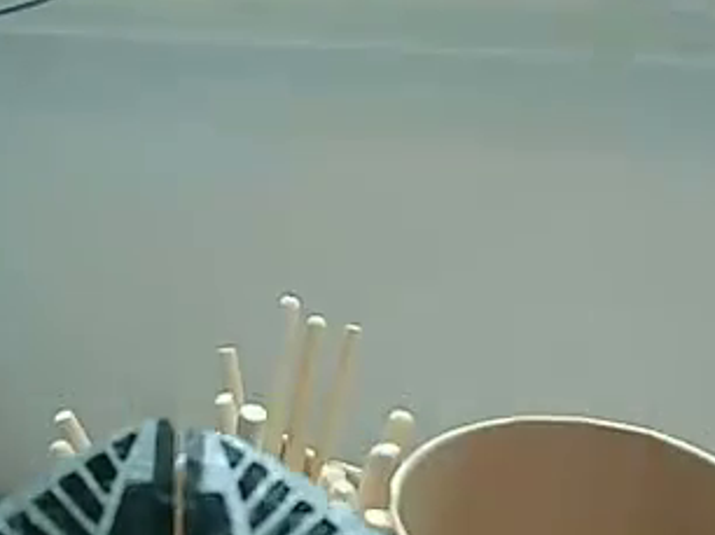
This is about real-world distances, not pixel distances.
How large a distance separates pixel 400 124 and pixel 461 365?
109 millimetres

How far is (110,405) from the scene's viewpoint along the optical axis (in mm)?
510

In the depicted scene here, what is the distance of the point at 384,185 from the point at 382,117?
0.029 m

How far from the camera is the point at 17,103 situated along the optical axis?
46.0 centimetres

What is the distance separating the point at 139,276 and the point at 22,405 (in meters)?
0.105

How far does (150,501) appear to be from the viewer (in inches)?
4.54

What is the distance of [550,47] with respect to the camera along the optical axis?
1.255 ft

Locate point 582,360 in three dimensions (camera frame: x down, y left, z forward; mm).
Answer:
(38, -92, 445)

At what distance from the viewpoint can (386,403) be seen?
1.555ft

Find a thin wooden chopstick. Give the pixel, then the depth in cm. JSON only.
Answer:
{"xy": [176, 529], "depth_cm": 11.8}

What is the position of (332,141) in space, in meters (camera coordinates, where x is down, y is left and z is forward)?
(-0.052, 0.010, 0.433)

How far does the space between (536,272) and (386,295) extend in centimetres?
6.3

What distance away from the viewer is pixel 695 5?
0.362 m

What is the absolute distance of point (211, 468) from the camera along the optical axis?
0.120m

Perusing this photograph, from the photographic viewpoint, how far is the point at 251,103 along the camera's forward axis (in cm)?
43.3

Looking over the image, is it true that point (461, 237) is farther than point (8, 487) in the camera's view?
No

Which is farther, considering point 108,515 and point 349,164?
point 349,164

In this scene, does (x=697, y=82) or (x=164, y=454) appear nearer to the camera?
(x=164, y=454)
